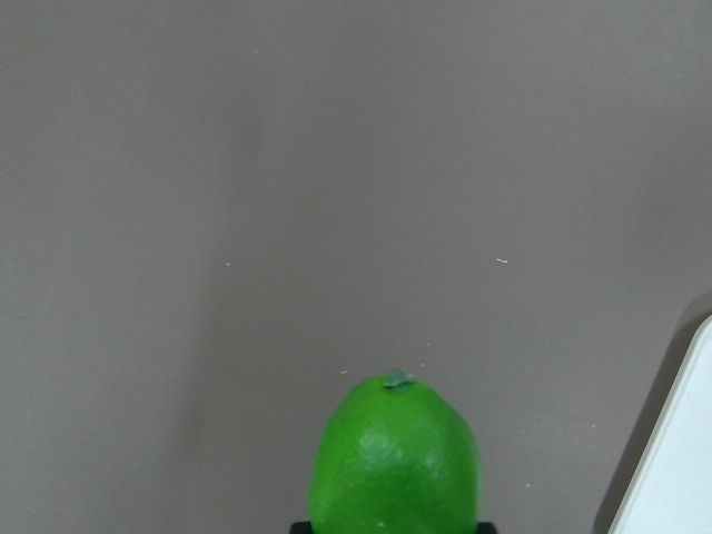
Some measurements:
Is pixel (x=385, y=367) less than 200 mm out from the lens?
no
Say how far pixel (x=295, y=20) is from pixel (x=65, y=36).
142 mm
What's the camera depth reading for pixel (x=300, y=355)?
337 mm
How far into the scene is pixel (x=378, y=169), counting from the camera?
320 mm
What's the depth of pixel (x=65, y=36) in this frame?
315 mm
